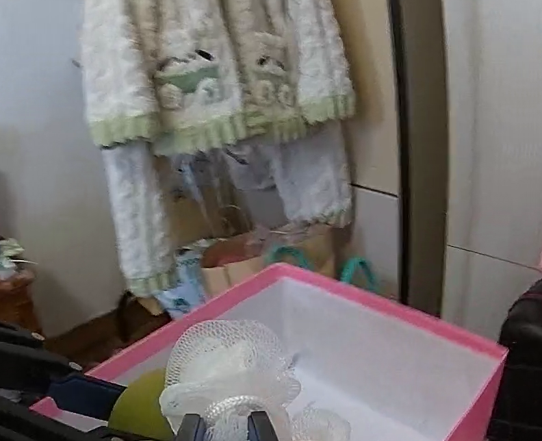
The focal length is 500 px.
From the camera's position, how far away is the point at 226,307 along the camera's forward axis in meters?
0.388

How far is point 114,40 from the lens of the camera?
2.742 ft

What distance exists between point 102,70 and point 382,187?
70.3 centimetres

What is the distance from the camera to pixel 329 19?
1027 mm

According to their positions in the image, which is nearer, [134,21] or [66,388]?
[66,388]

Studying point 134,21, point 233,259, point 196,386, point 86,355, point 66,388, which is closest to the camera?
point 196,386

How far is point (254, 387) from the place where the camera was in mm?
137

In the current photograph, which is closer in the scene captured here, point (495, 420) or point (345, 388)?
point (345, 388)

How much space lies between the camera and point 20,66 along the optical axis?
1.282 meters

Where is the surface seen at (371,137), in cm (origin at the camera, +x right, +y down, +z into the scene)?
(24.1, -20.2, 119.6)

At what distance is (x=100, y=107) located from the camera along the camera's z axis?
0.870 meters

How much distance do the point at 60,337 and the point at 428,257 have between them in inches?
45.58

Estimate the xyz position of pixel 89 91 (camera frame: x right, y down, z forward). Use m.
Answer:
(-0.322, -0.246, 0.874)

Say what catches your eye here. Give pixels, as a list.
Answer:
- white mesh bath puff [230,368]

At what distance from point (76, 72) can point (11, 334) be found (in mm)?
1372

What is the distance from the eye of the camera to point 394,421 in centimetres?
38.2

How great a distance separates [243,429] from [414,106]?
1.126 m

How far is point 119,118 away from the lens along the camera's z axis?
0.867 metres
